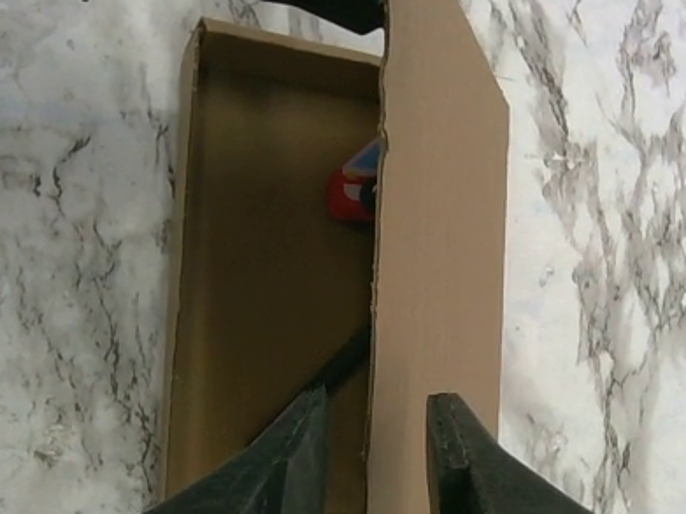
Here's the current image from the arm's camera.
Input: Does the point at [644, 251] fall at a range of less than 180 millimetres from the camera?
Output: No
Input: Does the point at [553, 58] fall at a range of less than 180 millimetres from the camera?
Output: No
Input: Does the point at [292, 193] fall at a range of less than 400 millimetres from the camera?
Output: Yes
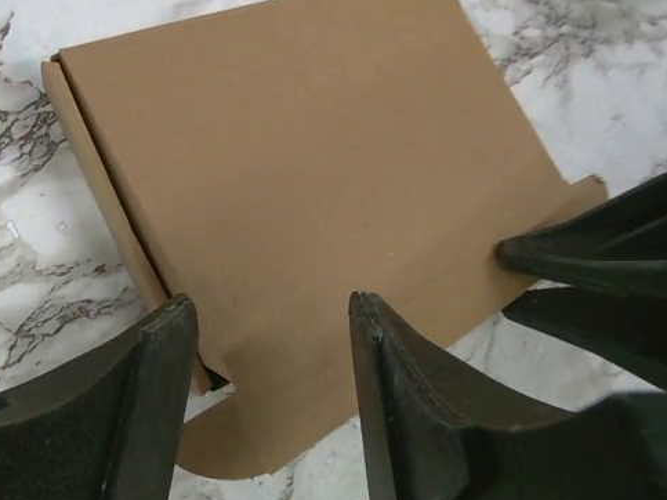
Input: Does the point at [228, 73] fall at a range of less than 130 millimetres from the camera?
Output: No
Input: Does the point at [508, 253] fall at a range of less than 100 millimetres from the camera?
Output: No
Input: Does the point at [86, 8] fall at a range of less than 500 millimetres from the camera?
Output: Yes
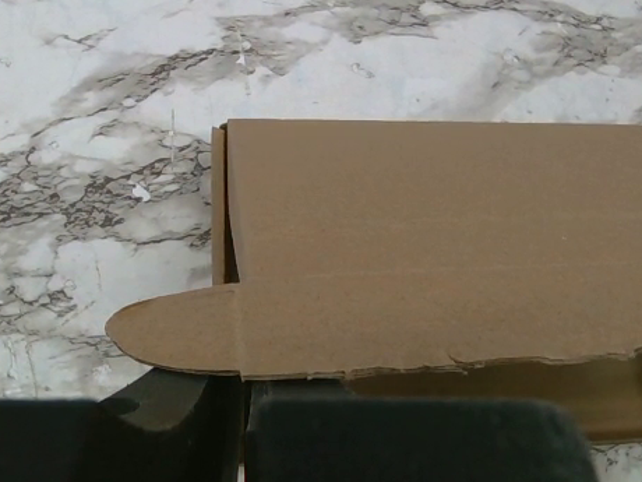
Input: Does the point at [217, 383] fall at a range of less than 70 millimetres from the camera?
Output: No
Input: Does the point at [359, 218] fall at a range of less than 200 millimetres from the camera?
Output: Yes
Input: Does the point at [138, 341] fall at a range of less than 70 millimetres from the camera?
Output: No
